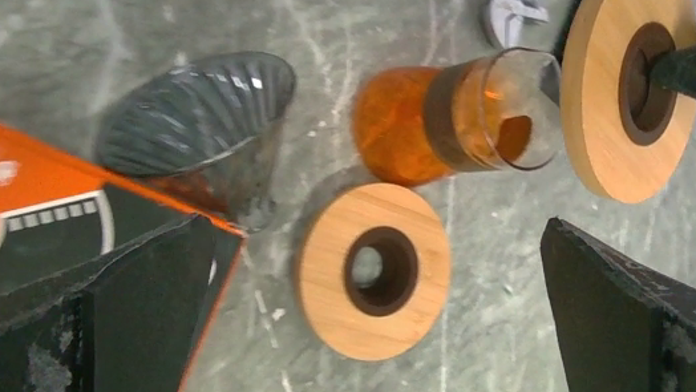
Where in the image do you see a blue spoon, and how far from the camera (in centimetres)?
I don't see the blue spoon anywhere in the frame.
State the lateral offset of the dripper located at (199, 126) with respect to the gripper tips. Report lengths in centimetres.
11.7 centimetres left
